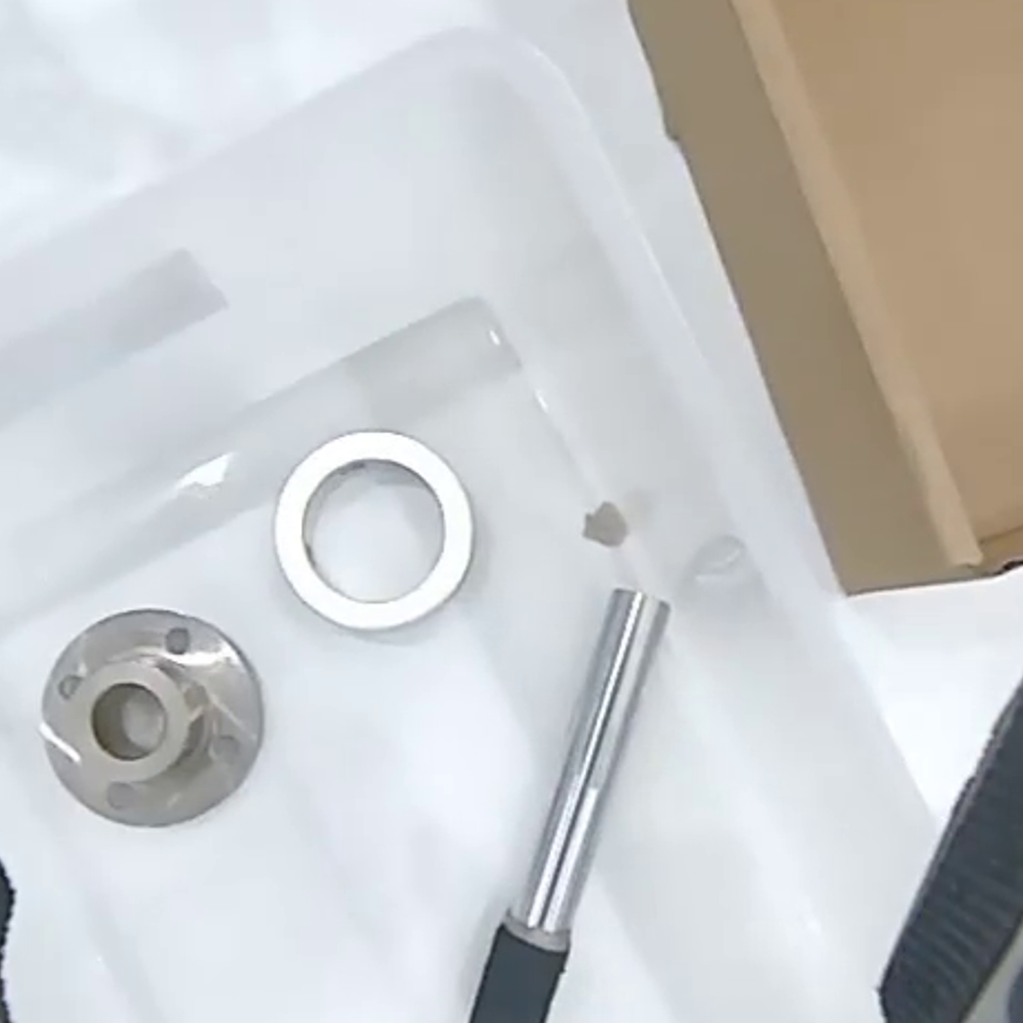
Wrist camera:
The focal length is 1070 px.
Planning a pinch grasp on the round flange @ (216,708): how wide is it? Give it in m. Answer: 0.054 meters
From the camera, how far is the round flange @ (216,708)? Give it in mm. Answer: 268 millimeters
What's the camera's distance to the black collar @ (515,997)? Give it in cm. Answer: 26.4 centimeters
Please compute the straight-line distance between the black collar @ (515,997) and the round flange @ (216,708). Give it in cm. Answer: 10.4 centimeters
